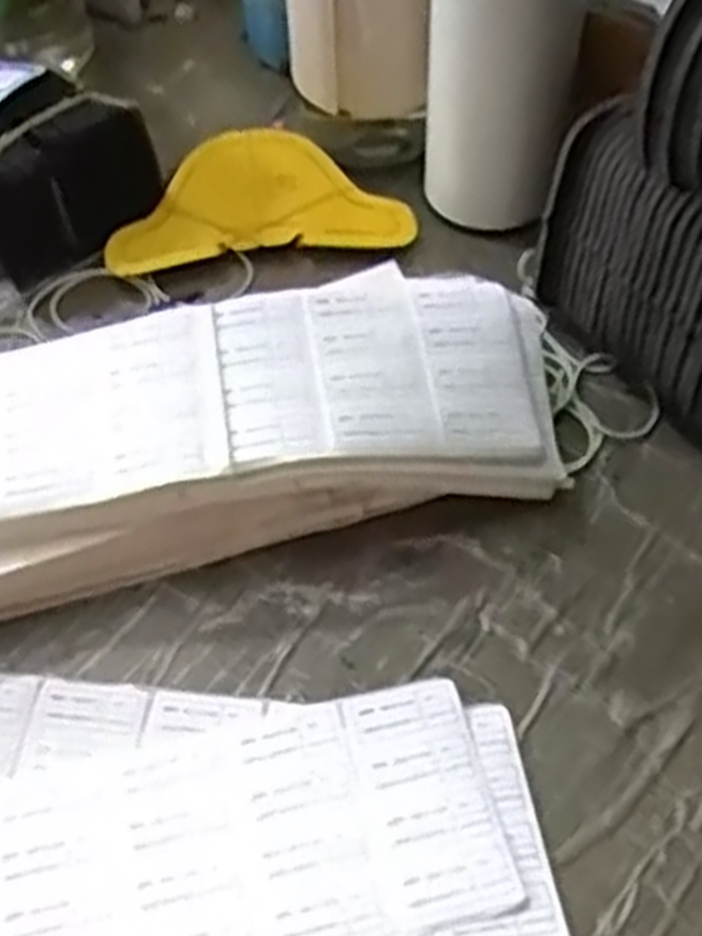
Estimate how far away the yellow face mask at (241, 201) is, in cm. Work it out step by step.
Endpoints: (103, 250), (416, 219)
Actual span ≈ 15.5 cm
Span in pixels = √((416 - 103)² + (250 - 219)²) = 315 px
Focal length ≈ 1120 px
Depth = focal length × actual span / span in pixels = 1120 × 15.5 / 315 = 55.1 cm
